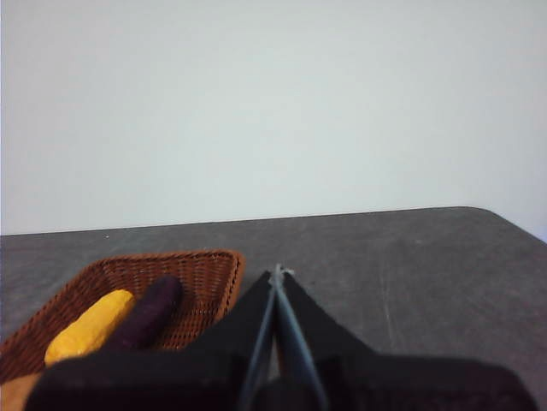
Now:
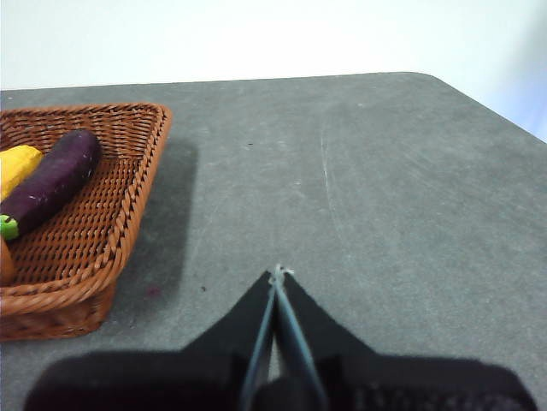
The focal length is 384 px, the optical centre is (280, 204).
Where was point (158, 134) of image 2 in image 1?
[233, 282]
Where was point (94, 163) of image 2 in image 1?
[176, 305]
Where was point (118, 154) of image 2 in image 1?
[196, 295]
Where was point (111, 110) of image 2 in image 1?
[194, 256]
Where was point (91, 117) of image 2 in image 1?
[177, 263]
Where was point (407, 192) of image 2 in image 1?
[473, 342]
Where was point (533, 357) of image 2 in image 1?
out of view
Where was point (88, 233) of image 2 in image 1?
hidden
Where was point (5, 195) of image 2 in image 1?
[103, 340]
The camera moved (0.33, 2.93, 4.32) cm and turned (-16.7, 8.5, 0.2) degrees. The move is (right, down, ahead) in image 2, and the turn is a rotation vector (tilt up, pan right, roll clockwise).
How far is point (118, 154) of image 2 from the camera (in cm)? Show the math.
Match in image 1: (196, 295)
Lens distortion: small
Without the rotation = (196, 295) rotated by (16.7, -8.5, -0.2) degrees = (137, 183)
Disparity in y = 183 - 154 = 29 px
Pixels from centre = 183 - 204 = -21 px
Depth = (focal length * move down - pixels from centre * move ahead) / disparity = (384 * 2.93 - (-21) * 4.32) / 29 = (1125.12 - (-90.72)) / 29 = 1215.84 / 29 = 41.9 cm
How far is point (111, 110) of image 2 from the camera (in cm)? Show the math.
Match in image 1: (194, 256)
Lens distortion: small
Without the rotation = (194, 256) rotated by (16.7, -8.5, -0.2) degrees = (131, 143)
Disparity in y = 143 - 110 = 33 px
Pixels from centre = 143 - 204 = -61 px
Depth = (focal length * move down - pixels from centre * move ahead) / disparity = (384 * 2.93 - (-61) * 4.32) / 33 = (1125.12 - (-263.52)) / 33 = 1388.64 / 33 = 42.1 cm
